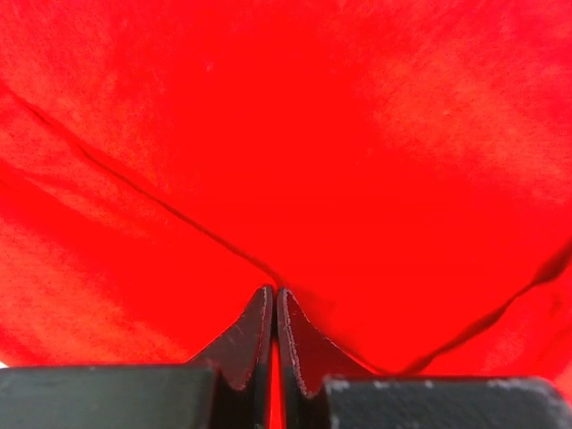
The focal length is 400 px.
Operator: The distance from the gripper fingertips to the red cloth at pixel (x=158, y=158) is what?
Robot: Close to 67 millimeters.
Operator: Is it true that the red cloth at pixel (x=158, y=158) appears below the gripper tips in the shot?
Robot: No.
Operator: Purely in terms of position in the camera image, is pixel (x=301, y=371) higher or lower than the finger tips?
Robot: Pixel (x=301, y=371) is lower in the camera image.
